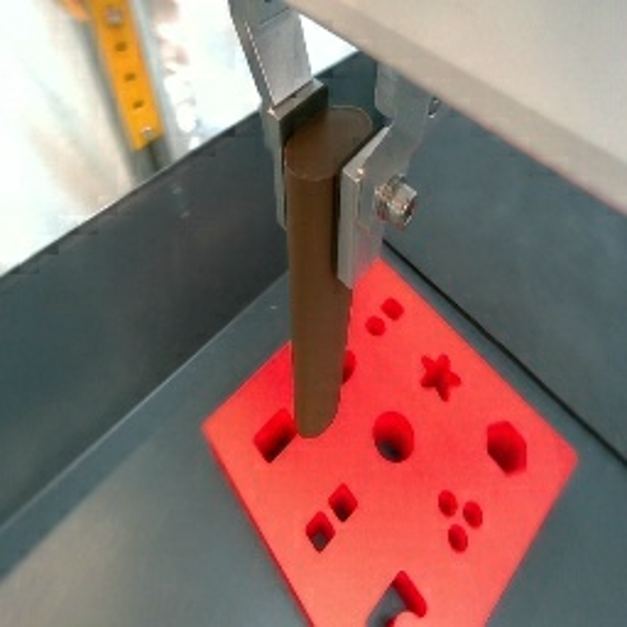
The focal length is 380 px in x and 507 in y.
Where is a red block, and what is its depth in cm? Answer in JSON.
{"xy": [432, 481], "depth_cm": 31.0}
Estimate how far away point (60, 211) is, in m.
0.44
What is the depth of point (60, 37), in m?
0.35
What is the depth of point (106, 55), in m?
0.31
